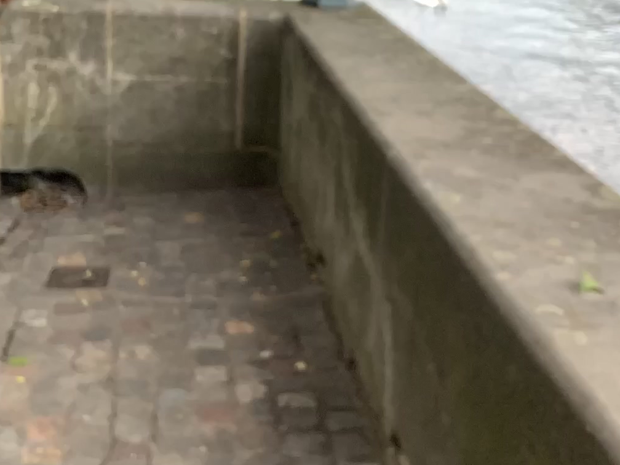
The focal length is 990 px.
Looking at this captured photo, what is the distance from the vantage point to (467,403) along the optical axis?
1.79m

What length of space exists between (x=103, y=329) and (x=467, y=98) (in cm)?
130

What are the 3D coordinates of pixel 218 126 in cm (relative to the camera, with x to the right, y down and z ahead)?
(-40, -47, 432)

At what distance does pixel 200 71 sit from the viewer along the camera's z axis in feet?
13.9

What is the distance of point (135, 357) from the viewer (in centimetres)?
286

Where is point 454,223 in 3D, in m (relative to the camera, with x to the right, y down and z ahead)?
(0.28, -0.02, 1.93)

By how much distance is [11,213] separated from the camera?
4.00 m

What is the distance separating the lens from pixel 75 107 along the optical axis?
419 cm

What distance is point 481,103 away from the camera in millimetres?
2917

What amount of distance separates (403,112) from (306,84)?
933 mm

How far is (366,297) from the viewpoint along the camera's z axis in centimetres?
265

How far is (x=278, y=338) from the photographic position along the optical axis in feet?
9.95

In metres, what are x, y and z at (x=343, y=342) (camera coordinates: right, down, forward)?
(0.10, 0.33, 2.99)

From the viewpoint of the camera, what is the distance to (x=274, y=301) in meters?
3.29

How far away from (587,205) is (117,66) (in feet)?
8.50
